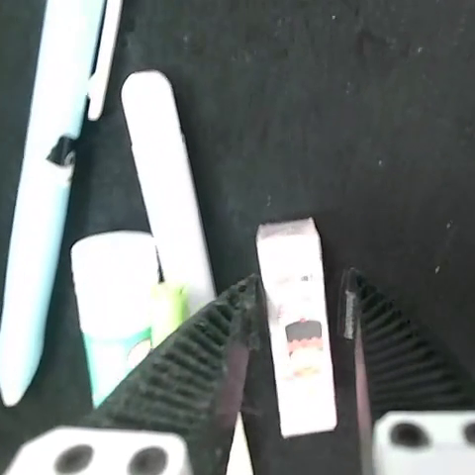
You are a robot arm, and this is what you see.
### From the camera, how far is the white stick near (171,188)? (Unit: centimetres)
About 12.0 cm from the camera.

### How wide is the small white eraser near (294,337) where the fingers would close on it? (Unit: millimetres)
16 mm or so.

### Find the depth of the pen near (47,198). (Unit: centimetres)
It's roughly 12.1 cm from the lens.

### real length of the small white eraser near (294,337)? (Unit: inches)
2.5 in end to end.

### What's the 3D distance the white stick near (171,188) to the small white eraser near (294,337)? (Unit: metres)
My estimate is 0.052 m.

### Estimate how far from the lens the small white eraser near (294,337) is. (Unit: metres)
That's 0.123 m.

